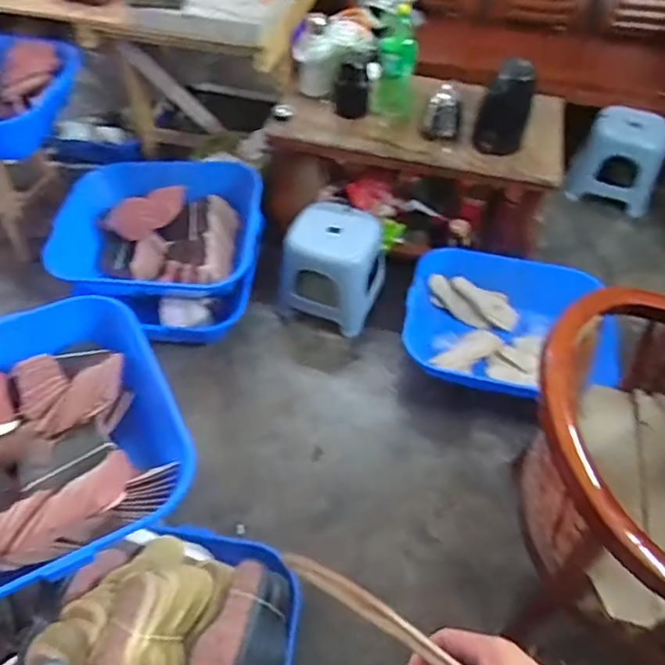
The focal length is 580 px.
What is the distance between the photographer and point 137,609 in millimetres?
1013

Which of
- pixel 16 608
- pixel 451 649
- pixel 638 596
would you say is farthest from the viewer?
pixel 16 608

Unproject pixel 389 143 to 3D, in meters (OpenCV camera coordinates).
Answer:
(0.189, -0.629, 1.921)

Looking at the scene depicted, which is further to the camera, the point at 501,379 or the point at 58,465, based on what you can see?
the point at 501,379

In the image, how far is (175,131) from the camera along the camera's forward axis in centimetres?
242.3

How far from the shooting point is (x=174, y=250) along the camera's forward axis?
1844 millimetres

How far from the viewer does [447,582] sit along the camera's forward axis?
1.465 m

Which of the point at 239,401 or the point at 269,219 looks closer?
the point at 239,401

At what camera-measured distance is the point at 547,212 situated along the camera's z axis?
8.176ft

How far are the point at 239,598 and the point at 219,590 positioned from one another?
0.276 feet

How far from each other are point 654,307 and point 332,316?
96.3 centimetres

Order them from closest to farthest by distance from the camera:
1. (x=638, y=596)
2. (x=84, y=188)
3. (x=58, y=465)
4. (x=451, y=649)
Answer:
(x=451, y=649) → (x=638, y=596) → (x=58, y=465) → (x=84, y=188)

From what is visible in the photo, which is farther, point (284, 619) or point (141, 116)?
point (141, 116)

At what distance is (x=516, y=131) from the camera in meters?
1.756

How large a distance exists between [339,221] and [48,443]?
1.065 meters

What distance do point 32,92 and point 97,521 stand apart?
4.554 ft

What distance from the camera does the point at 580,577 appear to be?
1.069 meters

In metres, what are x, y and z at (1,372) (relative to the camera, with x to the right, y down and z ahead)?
(-0.738, 0.088, 1.287)

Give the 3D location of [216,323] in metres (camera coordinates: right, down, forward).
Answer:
(-0.376, -0.029, 1.866)

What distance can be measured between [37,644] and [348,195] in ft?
5.558

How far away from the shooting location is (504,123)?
1701mm

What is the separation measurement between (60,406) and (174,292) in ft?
1.882

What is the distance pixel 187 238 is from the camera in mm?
1929
